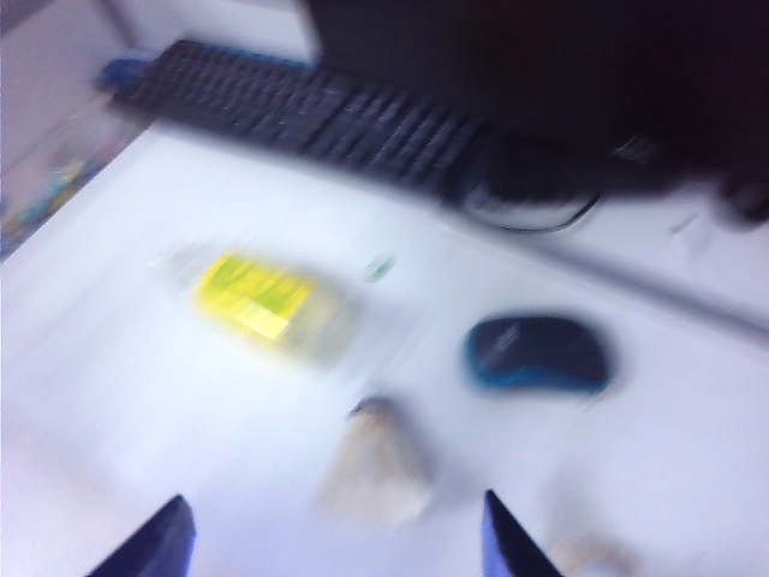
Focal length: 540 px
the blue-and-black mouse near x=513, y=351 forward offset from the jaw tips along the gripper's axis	0.21 m
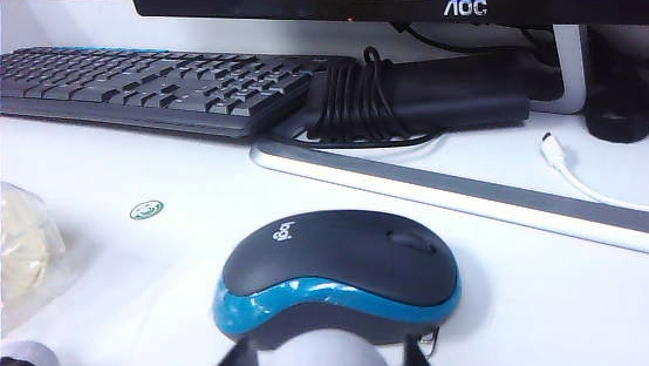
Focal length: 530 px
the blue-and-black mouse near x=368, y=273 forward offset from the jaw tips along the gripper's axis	0.08 m
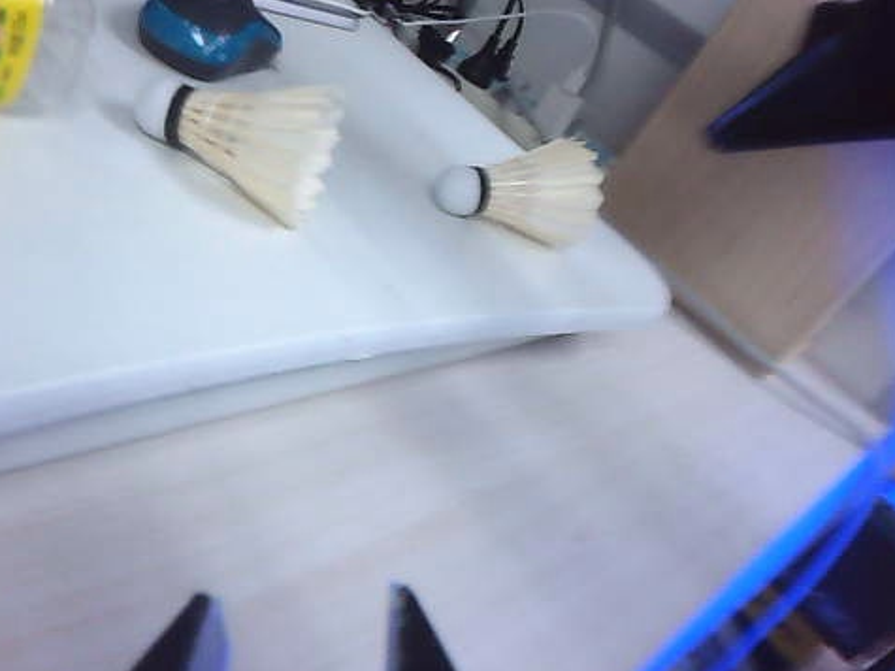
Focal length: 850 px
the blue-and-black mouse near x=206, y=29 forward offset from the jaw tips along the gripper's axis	0.37 m
